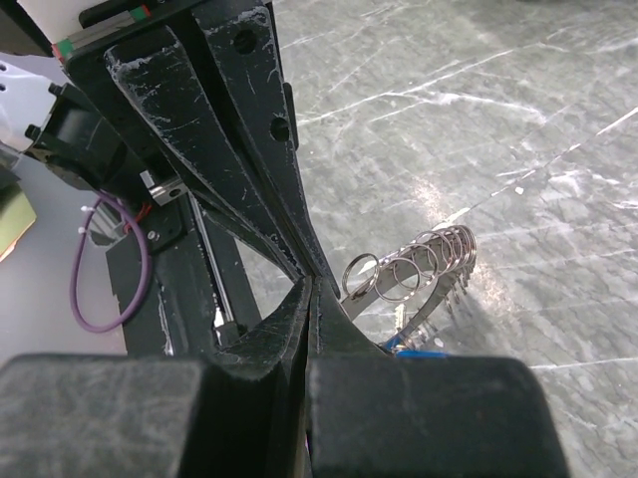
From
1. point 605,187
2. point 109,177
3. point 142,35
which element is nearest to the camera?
point 142,35

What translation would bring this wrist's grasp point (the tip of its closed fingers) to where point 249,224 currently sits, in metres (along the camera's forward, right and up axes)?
(0.003, -0.024, 0.023)

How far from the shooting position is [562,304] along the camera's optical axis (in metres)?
0.283

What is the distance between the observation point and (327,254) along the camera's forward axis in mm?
372

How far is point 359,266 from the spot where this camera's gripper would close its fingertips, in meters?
0.208

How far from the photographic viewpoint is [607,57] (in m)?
0.339

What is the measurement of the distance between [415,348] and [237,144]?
0.232 m

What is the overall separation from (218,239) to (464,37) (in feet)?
1.104

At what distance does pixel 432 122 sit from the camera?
1.251ft

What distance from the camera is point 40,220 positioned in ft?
1.859

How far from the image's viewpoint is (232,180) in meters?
0.144

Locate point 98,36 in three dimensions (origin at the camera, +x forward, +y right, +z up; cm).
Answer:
(11.3, -6.6, 5.8)

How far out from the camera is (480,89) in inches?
14.74

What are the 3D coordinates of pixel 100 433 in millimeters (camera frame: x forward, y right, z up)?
(30, -18, -15)

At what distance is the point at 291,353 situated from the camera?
0.258 feet

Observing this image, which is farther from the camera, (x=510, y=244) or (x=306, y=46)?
(x=306, y=46)

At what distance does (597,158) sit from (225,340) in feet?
1.181

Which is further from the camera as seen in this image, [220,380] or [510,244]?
[510,244]

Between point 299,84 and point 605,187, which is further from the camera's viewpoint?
point 299,84

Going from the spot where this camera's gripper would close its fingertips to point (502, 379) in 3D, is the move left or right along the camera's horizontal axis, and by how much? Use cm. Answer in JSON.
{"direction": "right", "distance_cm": 2.0}

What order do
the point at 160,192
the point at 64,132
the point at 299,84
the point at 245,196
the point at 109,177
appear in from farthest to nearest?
the point at 299,84 → the point at 109,177 → the point at 64,132 → the point at 160,192 → the point at 245,196

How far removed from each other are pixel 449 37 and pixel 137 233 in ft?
1.346

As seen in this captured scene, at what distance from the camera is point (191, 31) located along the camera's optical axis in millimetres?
120

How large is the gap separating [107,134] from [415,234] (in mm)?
322

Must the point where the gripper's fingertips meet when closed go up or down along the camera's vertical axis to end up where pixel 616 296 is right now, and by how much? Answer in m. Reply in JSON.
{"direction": "down", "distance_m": 0.023}

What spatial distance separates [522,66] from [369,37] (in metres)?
0.178

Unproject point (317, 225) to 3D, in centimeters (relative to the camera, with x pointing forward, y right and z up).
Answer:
(38.8, -0.9, 1.1)
